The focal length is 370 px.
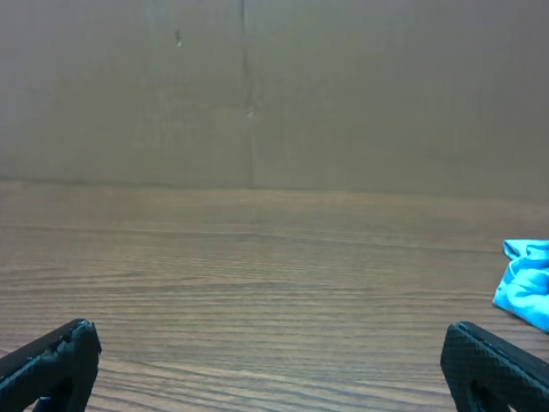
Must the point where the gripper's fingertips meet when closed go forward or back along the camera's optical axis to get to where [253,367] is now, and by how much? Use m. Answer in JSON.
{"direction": "forward", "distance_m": 0.216}

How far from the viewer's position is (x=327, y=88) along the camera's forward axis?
56.0 centimetres

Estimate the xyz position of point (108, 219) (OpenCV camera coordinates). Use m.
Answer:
(-0.252, 0.020, 0.557)

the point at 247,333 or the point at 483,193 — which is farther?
the point at 483,193

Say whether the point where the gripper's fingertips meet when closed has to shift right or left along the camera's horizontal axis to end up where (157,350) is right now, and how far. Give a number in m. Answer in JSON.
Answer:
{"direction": "left", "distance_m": 0.103}

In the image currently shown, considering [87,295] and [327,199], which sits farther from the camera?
[327,199]

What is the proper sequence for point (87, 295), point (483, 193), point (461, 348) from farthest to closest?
point (483, 193) → point (87, 295) → point (461, 348)

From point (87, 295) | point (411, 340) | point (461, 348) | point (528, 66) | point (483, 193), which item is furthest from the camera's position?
point (483, 193)

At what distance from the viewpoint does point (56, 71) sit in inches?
23.69

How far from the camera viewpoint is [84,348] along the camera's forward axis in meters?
0.088

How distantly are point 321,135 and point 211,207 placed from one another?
21.0cm

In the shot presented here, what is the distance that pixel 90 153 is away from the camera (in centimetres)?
66.1

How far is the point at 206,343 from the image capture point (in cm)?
33.5

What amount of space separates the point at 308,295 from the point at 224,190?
30.4 centimetres

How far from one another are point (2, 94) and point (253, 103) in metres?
0.442

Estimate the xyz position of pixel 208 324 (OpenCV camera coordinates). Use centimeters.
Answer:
(-6.3, 11.4, 35.8)

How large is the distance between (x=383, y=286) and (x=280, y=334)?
0.133 meters

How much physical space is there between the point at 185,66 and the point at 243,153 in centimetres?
16.2

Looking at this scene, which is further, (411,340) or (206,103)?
(206,103)

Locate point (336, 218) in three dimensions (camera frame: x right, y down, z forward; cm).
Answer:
(9.1, 1.8, 54.6)

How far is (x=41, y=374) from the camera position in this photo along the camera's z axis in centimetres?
7.2

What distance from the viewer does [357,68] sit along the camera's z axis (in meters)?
0.543

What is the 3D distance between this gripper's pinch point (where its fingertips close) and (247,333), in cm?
26.6

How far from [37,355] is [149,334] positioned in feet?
0.981

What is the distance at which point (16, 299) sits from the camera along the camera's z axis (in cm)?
39.3

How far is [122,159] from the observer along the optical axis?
2.159 feet

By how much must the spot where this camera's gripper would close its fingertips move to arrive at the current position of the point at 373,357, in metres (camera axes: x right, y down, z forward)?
(0.086, 0.096, 0.224)
